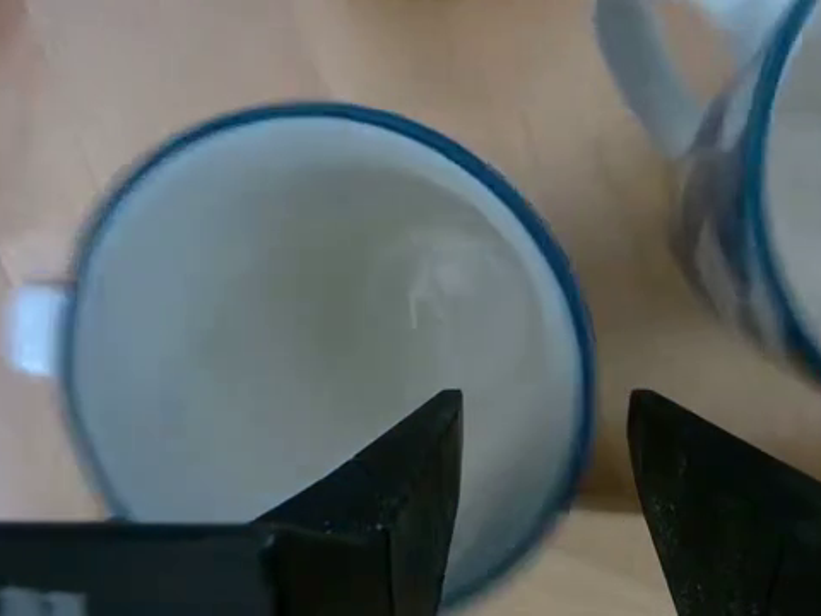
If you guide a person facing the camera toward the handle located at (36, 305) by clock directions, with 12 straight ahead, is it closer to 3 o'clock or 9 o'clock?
3 o'clock.

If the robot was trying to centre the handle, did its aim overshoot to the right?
Yes.

